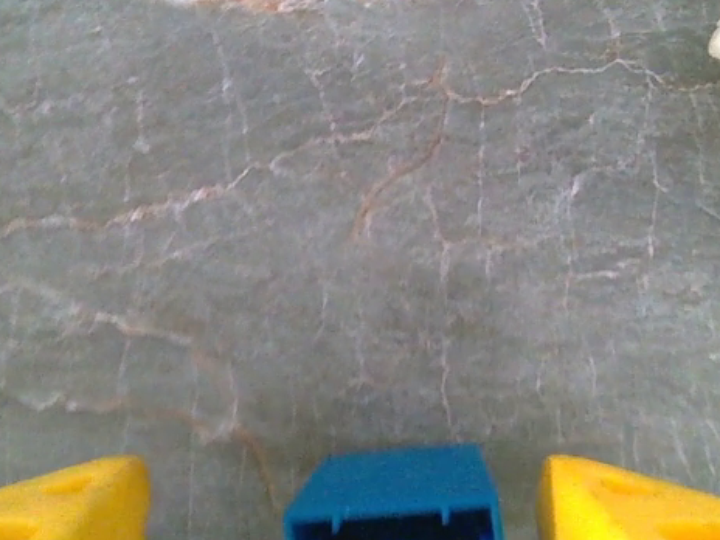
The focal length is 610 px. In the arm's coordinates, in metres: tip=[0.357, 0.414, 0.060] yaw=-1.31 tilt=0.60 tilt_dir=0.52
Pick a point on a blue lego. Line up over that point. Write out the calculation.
Blue lego: pixel (393, 533)
Spot straight below the gripper: (347, 482)
Error right in the image ~ 0.007 m
Error up in the image ~ -0.008 m
Image right, in the arm's axes = (cos(yaw), sin(yaw)) = (cos(-1.31), sin(-1.31)) = (0.258, -0.966)
Image up, in the arm's axes = (-sin(yaw), cos(yaw)) = (0.966, 0.258)
Move = error right * image right + error up * image up = 0.007 * (0.258, -0.966) + (-0.008) * (0.966, 0.258) = (-0.006, -0.009) m
Goal = tip + move = (0.357, 0.414) + (-0.006, -0.009) = (0.351, 0.405) m
Length of the move = sqrt((-0.006)**2 + (-0.009)**2) = 0.011 m
Lined up already (within 0.02 m)? 0.011 < 0.02, so yes
